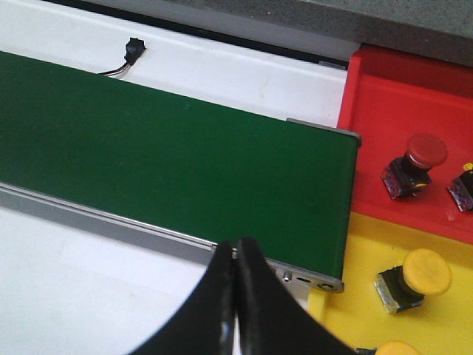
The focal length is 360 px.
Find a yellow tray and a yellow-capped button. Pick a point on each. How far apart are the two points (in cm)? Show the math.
Yellow tray: at (347, 325), depth ≈ 33.8 cm
Yellow-capped button: at (416, 279), depth ≈ 28.7 cm
Offset in the image plane ≈ 6.8 cm
Depth offset = 33.8 − 28.7 = 5.1 cm
Total distance = √(offset in the image plane² + depth offset²) = √(6.8² + 5.1²) = 8.5 cm
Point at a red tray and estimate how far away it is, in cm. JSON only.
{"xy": [392, 89], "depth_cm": 49.6}
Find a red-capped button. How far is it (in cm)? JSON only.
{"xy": [414, 166], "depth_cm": 36.1}
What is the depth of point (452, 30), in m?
0.424
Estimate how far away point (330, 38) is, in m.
0.486
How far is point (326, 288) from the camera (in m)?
0.302
